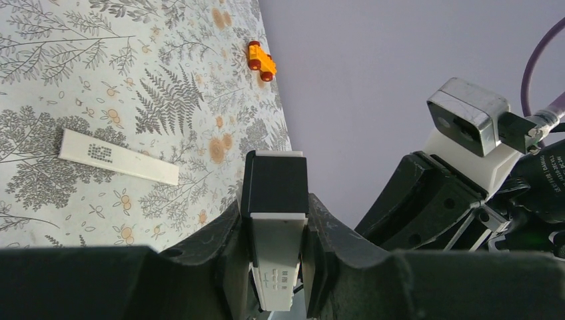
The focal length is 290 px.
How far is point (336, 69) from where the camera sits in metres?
0.769

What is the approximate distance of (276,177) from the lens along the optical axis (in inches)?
4.20

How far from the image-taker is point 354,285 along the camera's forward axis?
0.156 feet

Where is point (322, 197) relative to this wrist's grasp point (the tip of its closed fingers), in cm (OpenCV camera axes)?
(12.1, 8.9, 74.5)

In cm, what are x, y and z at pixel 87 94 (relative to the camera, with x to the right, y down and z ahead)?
(-20.2, -7.1, 29.2)

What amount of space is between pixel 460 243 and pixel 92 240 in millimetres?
322

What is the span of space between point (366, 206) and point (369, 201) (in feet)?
0.063

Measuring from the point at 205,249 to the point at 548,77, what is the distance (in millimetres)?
843

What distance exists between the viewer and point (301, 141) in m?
0.860

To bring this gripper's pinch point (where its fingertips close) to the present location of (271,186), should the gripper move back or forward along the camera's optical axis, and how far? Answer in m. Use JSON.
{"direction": "back", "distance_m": 0.045}

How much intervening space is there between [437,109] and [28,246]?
32.7 centimetres

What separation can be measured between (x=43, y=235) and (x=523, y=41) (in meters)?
0.887

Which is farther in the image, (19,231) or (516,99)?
(516,99)

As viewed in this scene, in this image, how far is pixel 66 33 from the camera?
0.279 m

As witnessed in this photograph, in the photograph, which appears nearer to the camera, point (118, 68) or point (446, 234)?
point (446, 234)

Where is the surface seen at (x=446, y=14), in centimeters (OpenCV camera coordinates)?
(37.5, -34.4, 65.6)

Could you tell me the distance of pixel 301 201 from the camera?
0.333ft

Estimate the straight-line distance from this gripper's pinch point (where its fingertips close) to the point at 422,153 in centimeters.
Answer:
13.0

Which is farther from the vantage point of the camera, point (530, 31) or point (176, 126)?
point (530, 31)

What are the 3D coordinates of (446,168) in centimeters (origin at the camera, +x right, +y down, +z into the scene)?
(11.7, 0.4, 20.5)

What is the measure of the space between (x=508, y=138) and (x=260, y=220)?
6.36 inches

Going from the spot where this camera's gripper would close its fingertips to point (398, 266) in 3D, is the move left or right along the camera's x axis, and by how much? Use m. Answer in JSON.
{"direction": "right", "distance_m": 0.016}

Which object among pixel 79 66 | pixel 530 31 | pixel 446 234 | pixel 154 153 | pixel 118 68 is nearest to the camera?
pixel 446 234

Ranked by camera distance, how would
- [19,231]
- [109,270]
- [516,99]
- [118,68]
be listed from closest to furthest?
[109,270] → [19,231] → [118,68] → [516,99]

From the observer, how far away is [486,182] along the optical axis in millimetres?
187

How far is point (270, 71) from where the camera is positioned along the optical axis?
2.281ft

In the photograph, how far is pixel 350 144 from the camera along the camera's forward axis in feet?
2.676
